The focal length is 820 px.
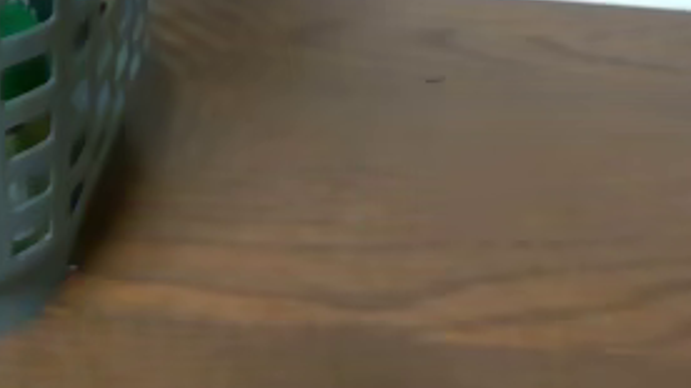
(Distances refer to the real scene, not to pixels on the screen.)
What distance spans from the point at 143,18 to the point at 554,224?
0.230 meters

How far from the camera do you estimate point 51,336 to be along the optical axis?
0.316 metres

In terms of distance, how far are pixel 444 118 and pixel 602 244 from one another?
120 millimetres

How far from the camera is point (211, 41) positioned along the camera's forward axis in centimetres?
52.5

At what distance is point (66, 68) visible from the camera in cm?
25.9

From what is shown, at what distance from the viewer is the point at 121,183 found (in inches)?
15.62

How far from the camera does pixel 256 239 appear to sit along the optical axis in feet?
1.236

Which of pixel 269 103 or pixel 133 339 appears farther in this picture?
pixel 269 103

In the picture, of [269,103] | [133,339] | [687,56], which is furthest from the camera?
[687,56]

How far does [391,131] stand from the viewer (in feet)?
1.514

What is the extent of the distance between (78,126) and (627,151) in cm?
31.0

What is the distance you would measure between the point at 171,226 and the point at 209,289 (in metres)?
0.044

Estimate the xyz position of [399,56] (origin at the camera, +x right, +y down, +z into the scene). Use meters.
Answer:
(0.034, -0.091, 0.534)

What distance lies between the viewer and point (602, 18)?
2.013 feet

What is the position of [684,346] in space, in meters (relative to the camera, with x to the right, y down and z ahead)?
(0.139, 0.062, 0.354)

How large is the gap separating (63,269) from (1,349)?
0.140ft

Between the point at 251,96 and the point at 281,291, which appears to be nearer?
the point at 281,291

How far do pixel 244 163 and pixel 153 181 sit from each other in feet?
0.158

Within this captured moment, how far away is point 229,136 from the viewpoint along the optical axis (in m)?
0.439

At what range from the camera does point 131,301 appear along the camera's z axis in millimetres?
336

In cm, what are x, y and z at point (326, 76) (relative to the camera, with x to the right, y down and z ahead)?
(-1.3, -7.4, 50.3)

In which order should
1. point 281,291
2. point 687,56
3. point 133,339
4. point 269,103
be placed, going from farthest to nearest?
point 687,56
point 269,103
point 281,291
point 133,339

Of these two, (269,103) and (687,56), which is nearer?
(269,103)
